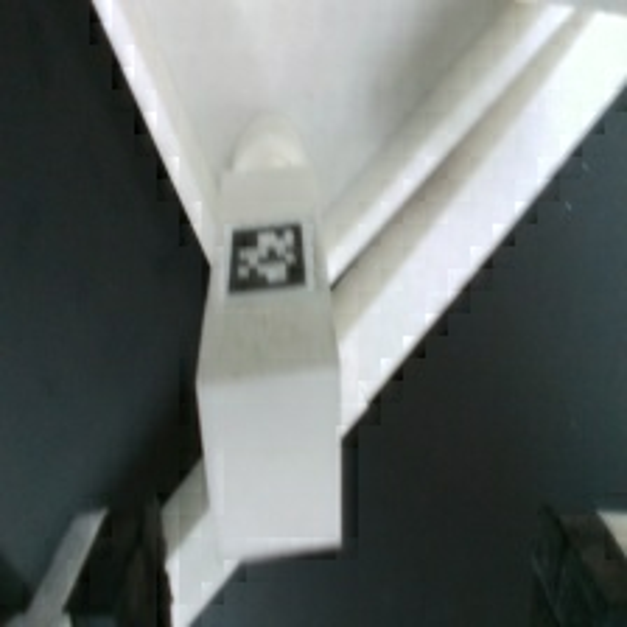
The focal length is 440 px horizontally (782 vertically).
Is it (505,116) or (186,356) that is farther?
(186,356)

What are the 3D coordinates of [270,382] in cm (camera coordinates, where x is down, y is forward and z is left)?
(0.9, 9.5, 1.0)

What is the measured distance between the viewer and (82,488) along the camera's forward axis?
8.31 inches

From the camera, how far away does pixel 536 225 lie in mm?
210

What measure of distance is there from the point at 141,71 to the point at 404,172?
95 millimetres

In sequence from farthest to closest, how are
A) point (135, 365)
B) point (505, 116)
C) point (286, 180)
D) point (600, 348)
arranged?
point (600, 348) > point (135, 365) > point (505, 116) > point (286, 180)

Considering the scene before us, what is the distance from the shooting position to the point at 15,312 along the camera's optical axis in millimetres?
189

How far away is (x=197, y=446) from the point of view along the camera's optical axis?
213mm

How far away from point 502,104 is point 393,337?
0.213 feet

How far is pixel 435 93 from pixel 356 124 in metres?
0.033

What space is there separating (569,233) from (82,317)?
8.88 inches

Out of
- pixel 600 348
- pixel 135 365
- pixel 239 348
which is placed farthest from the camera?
pixel 600 348

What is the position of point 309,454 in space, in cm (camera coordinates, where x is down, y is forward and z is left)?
(1.9, 10.1, 0.2)

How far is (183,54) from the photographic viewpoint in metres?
0.174

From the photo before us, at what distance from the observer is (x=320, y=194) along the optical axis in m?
0.192

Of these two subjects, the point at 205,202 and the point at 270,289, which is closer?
the point at 270,289

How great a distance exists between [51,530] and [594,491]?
287 millimetres

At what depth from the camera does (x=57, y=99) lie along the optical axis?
0.571 feet

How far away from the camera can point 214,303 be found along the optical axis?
0.109 meters

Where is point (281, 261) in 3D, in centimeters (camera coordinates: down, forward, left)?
(-0.7, 11.8, 1.0)

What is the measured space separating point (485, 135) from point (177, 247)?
0.423ft

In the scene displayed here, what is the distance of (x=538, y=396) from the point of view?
23.2 cm
